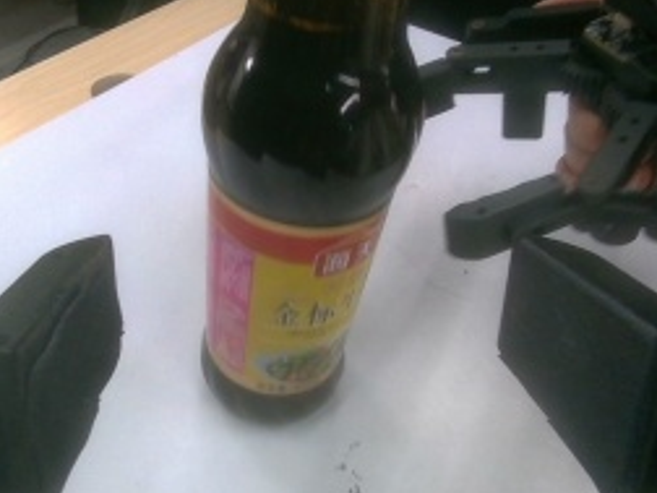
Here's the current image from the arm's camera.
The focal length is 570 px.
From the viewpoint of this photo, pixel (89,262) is 8.2 cm away.
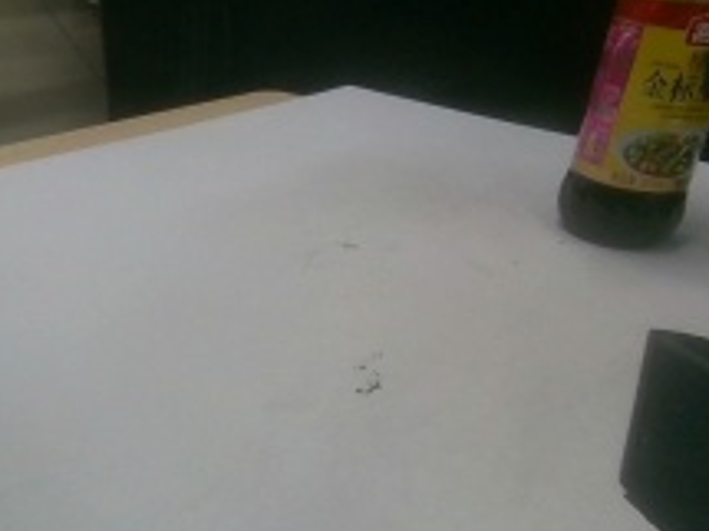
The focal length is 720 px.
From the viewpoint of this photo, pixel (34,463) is 21.5 cm away.
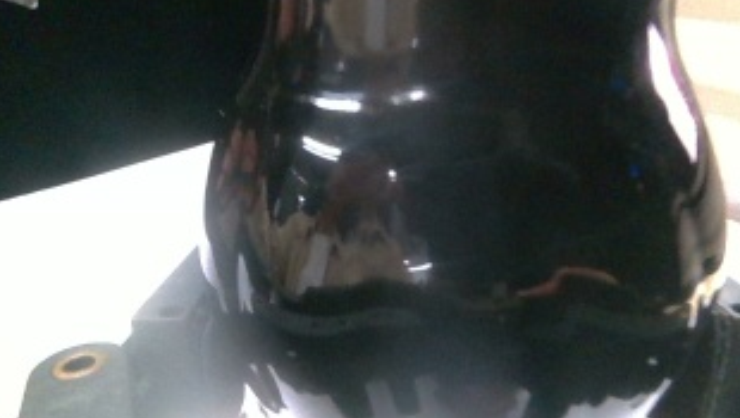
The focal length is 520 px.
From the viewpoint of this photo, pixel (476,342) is 6.1 cm away.
